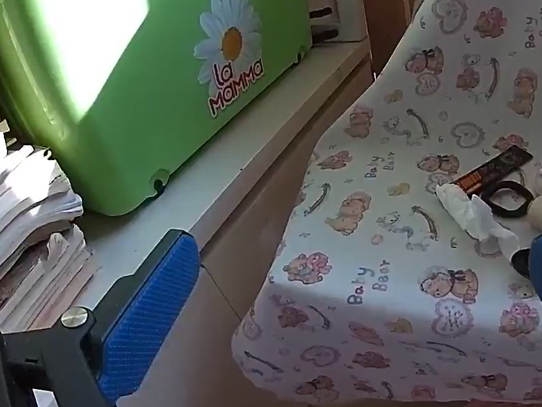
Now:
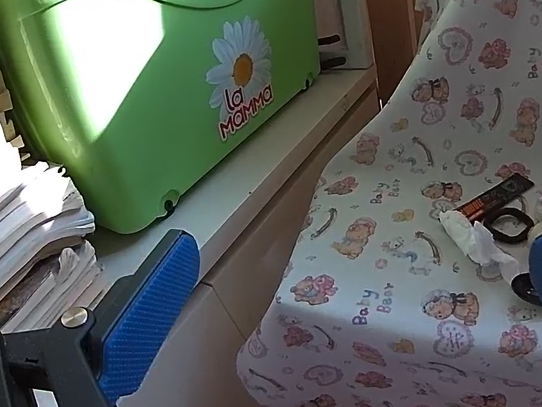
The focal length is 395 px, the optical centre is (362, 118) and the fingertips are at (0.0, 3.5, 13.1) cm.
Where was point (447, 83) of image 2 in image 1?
[442, 53]
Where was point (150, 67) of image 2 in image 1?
[136, 43]
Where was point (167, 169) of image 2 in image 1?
[155, 148]
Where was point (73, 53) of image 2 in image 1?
[55, 32]
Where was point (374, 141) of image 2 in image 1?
[368, 114]
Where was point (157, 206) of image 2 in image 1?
[146, 186]
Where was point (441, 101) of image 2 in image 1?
[436, 72]
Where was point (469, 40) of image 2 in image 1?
[464, 9]
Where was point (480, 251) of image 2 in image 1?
[479, 226]
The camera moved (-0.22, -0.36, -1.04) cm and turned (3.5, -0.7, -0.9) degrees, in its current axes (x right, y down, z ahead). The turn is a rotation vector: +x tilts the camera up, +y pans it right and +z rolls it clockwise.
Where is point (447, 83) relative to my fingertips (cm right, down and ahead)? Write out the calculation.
Same point in image 1: (442, 53)
Lens distortion: small
Without the rotation = (442, 53) rotated by (-3.5, 0.7, 0.9) degrees = (447, 79)
Shift in y = 79 - 83 = -4 px, too small to triangulate
Depth by eye ≈ 36.5 cm
Right of the camera ≈ 8.1 cm
Down from the camera ≈ -3.3 cm
From the fingertips = (right, down, depth) - fingertips = (8.1, -3.3, 36.5) - (0.0, 3.5, 13.1) = (8.1, -6.8, 23.4) cm
Between the fingers? no
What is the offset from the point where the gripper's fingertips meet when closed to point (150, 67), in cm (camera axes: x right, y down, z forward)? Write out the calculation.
Same point in image 1: (136, 43)
Lens distortion: too large to triangulate
Depth by eye ≈ 28.4 cm
Right of the camera ≈ -17.0 cm
Down from the camera ≈ -4.1 cm
From the fingertips = (right, down, depth) - fingertips = (-17.0, -4.1, 28.4) - (0.0, 3.5, 13.1) = (-17.0, -7.6, 15.3) cm
Between the fingers? no
